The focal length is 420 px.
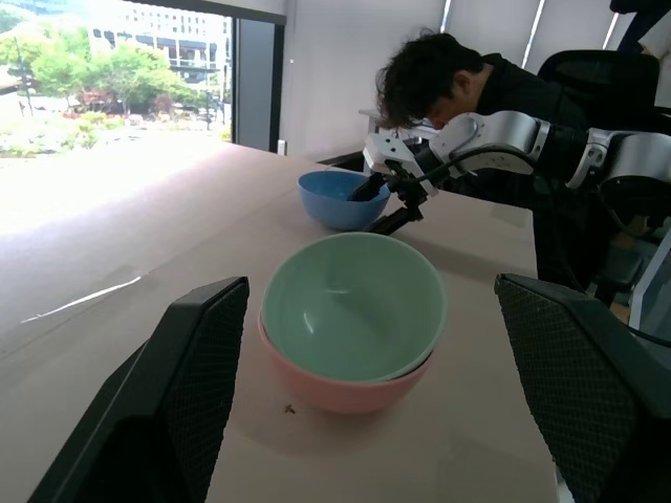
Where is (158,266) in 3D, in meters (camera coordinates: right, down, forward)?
(-0.181, 0.014, 0.420)

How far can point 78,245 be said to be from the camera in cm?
43.7

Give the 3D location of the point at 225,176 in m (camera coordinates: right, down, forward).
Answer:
(-0.182, -0.127, 0.681)

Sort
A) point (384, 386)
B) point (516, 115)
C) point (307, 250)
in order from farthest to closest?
point (516, 115), point (307, 250), point (384, 386)

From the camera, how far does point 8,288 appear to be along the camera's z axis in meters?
0.361

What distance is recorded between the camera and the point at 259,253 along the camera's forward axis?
0.472 m

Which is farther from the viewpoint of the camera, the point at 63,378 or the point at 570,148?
the point at 570,148

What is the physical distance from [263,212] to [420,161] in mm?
228

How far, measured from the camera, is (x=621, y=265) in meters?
0.926

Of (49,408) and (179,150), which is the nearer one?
(49,408)

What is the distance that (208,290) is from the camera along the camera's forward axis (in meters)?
0.090

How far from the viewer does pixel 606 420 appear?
63 millimetres

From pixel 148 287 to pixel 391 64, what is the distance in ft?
2.376

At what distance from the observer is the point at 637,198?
384mm

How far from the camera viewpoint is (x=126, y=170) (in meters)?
0.650

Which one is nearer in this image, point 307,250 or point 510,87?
point 307,250

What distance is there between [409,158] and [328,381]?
0.941 ft

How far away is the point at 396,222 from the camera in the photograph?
0.511 m

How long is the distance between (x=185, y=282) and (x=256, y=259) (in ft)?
0.278

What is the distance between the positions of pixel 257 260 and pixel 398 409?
0.233m

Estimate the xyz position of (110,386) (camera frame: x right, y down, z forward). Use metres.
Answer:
(-0.034, 0.020, 0.062)

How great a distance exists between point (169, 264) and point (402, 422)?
28.0 cm

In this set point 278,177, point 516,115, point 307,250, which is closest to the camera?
point 307,250
